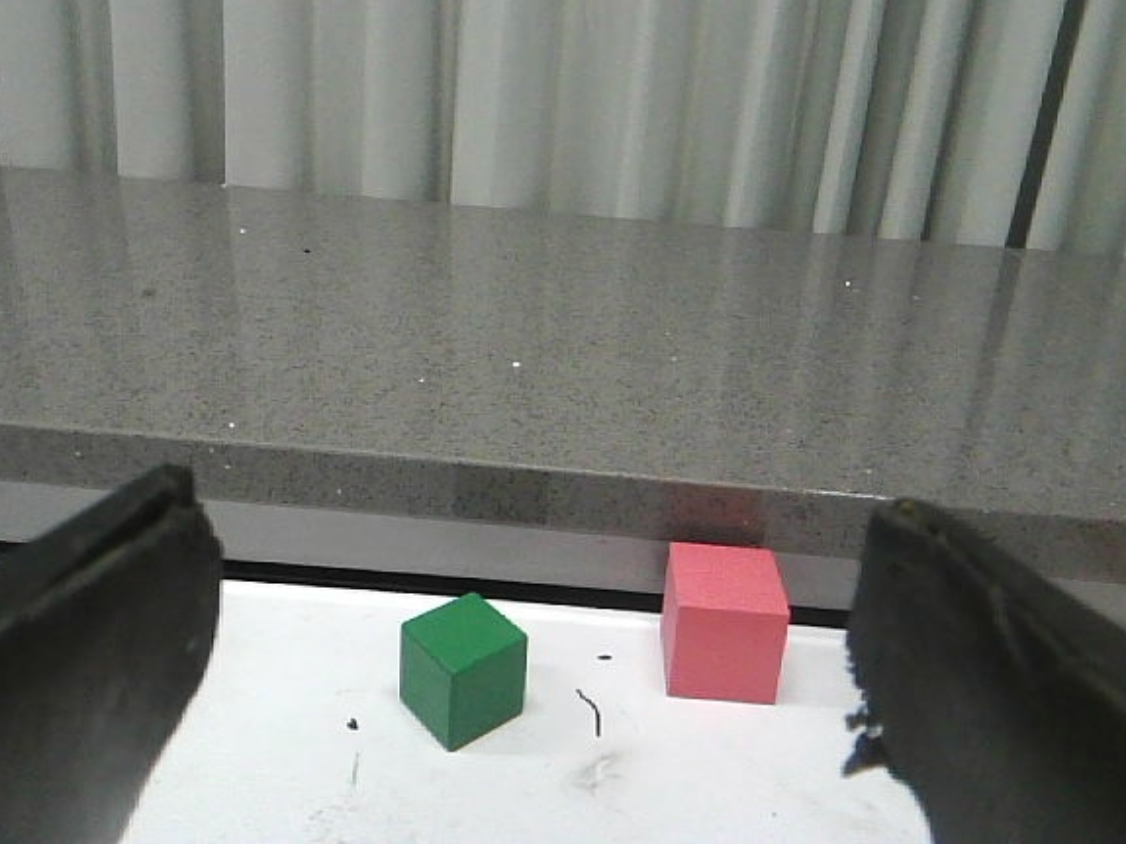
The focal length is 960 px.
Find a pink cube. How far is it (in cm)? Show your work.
Location: (725, 604)
Edges: (718, 697), (730, 547)
Size in the image = √((730 − 718)² + (697 − 547)²) = 150 px
Physical size ≈ 8.2 cm
Distance from the camera = focal length × physical size / size in the image = 960 × 8.2 / 150 = 52.5 cm
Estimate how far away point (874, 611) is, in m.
0.097
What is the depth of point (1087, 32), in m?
1.087
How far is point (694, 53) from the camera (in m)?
1.144
